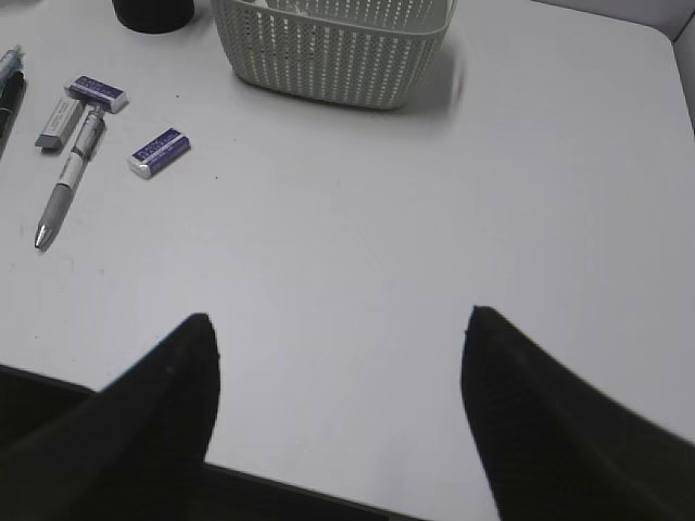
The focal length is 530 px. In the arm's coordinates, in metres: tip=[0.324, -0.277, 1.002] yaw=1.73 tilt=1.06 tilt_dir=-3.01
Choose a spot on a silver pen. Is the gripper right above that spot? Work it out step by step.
Silver pen: pixel (68, 188)
Where the gripper would land: (317, 520)
Error right in the image ≈ -0.191 m
Error up in the image ≈ 0.224 m
Image right, in the arm's axes = (cos(yaw), sin(yaw)) = (cos(1.73), sin(1.73)) = (-0.159, 0.987)
Image up, in the arm's axes = (-sin(yaw), cos(yaw)) = (-0.987, -0.159)
Move = error right × image right + error up × image up = -0.191 × (-0.159, 0.987) + 0.224 × (-0.987, -0.159) = (-0.191, -0.224) m
Target = tip + move = (0.324, -0.277) + (-0.191, -0.224) = (0.133, -0.501) m
Length of the move = √((-0.191)² + (-0.224)²) = 0.294 m
Lined up (within 0.02 m)? 0.294 ≥ 0.02, so no
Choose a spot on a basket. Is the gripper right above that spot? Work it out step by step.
Basket: pixel (338, 49)
Where the gripper would land: (317, 520)
Error right in the image ≈ 0.010 m
Error up in the image ≈ 0.333 m
Image right, in the arm's axes = (cos(yaw), sin(yaw)) = (cos(1.73), sin(1.73)) = (-0.159, 0.987)
Image up, in the arm's axes = (-sin(yaw), cos(yaw)) = (-0.987, -0.159)
Move = error right × image right + error up × image up = 0.010 × (-0.159, 0.987) + 0.333 × (-0.987, -0.159) = (-0.330, -0.043) m
Target = tip + move = (0.324, -0.277) + (-0.330, -0.043) = (-0.006, -0.320) m
Length of the move = √((-0.330)² + (-0.043)²) = 0.333 m
Lined up (within 0.02 m)? 0.333 ≥ 0.02, so no
